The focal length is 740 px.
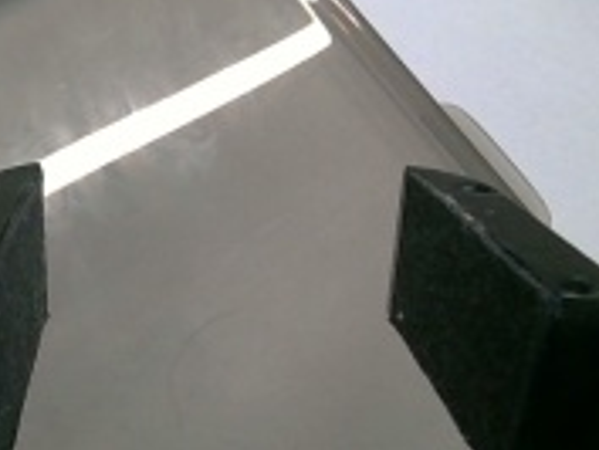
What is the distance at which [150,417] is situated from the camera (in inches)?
5.82

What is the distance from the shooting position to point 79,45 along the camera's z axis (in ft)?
0.558

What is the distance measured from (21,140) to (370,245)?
0.281 ft

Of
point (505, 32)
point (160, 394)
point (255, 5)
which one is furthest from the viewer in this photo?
point (505, 32)

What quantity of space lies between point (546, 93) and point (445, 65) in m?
0.032

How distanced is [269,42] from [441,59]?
0.168ft

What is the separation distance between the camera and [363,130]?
194mm

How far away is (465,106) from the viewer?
0.211 metres

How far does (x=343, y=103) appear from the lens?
0.638 ft

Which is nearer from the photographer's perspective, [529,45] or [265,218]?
[265,218]

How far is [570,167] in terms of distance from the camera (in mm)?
218

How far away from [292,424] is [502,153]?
96 mm

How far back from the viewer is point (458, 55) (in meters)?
0.217

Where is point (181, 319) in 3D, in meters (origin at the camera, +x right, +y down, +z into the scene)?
(-0.026, 0.021, 0.158)

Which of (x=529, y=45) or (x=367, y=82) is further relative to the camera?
(x=529, y=45)

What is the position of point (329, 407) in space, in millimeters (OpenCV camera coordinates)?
(6, 39, 164)

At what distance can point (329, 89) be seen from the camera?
7.67 inches

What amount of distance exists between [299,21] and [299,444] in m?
0.108

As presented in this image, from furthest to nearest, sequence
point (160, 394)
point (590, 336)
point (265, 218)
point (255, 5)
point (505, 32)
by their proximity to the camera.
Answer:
1. point (505, 32)
2. point (255, 5)
3. point (265, 218)
4. point (160, 394)
5. point (590, 336)

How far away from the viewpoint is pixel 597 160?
222 mm

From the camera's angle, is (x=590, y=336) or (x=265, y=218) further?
(x=265, y=218)

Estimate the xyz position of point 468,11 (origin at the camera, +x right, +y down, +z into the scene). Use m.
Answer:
(0.047, -0.062, 0.224)

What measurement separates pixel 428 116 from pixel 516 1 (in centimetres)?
5.7
